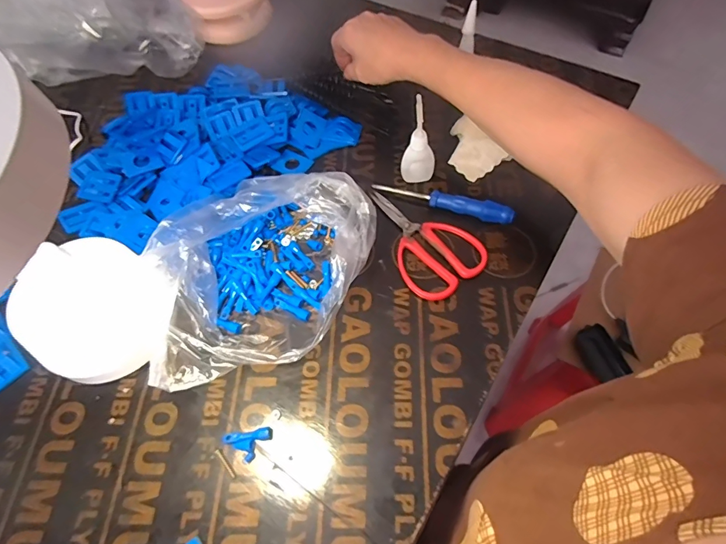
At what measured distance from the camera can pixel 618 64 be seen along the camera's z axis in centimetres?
176.0

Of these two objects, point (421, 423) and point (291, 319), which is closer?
point (421, 423)

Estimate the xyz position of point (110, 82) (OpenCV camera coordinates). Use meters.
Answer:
(-0.342, -0.258, 0.596)

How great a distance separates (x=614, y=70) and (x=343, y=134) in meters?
1.83

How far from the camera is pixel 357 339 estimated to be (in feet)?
1.31

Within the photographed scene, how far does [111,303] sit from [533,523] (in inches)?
15.56

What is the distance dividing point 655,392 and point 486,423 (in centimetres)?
95.0

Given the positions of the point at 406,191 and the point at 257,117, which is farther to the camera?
the point at 257,117

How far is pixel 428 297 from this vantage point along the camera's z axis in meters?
0.41

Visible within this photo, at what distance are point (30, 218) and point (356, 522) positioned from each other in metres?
0.31

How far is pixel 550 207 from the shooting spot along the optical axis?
17.82 inches

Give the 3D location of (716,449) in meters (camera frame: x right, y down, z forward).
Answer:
(0.165, 0.083, 0.195)

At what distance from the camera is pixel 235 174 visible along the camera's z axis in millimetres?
489

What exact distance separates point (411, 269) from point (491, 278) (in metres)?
0.08

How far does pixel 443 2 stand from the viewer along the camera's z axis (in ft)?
6.34

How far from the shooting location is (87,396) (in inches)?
15.40

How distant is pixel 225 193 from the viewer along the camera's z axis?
480mm

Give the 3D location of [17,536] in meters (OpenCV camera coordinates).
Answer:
(-0.265, 0.203, 0.341)

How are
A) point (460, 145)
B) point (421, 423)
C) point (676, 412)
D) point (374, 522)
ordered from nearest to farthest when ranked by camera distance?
point (676, 412), point (374, 522), point (421, 423), point (460, 145)

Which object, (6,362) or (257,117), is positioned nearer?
(6,362)

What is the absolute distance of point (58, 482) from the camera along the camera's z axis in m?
0.36

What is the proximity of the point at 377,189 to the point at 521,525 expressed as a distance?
0.34 metres

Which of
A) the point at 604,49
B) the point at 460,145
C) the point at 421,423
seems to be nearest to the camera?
the point at 421,423
